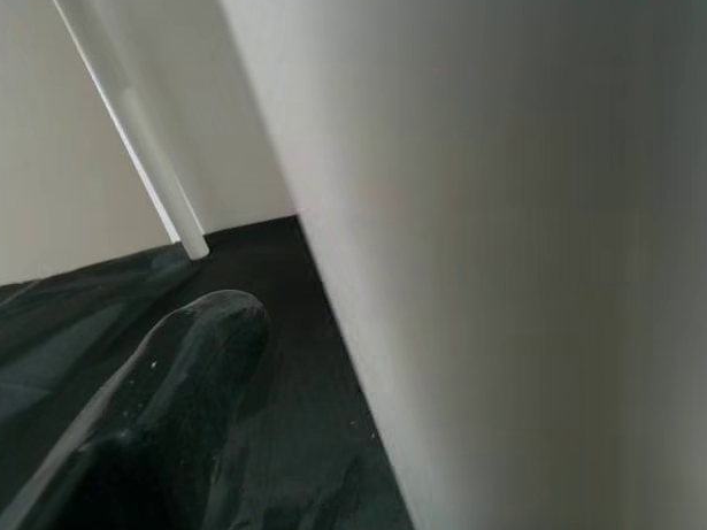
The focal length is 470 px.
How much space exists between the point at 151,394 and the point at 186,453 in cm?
1.1

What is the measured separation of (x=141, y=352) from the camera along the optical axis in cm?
7.9

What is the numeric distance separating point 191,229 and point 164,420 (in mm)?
602

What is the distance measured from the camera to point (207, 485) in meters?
0.071

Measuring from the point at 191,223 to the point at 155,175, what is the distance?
2.98 inches

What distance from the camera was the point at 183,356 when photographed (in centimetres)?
6.8

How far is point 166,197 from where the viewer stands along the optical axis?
0.612 meters

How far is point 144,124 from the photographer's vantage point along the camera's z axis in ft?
1.890

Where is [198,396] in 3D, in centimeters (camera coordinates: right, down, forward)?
(-2.3, 1.9, 6.9)

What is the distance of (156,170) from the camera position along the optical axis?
0.599 meters

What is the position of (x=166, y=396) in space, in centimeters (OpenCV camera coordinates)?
(-2.5, 1.8, 6.3)

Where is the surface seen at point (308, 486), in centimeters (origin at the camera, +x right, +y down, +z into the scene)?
(-2.2, 10.9, 23.0)

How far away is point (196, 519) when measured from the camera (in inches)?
2.60

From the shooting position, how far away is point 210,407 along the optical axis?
74mm

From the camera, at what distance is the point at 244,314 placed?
3.09 inches
